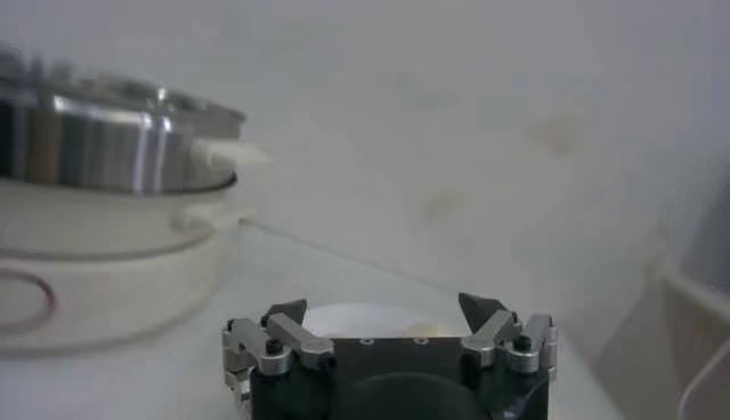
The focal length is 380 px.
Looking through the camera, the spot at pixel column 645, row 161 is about 57.0cm away.
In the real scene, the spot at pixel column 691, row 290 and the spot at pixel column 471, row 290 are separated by 33.8cm, point to point.
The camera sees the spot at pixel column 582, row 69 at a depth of 56.5cm.
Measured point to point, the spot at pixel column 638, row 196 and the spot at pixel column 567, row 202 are 10.3cm apart.
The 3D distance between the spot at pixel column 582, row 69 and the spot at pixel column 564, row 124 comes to 8.5cm.
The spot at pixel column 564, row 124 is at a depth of 58.3cm.
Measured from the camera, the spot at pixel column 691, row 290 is 58.7cm away.
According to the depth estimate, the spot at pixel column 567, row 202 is 60.2cm from the camera.
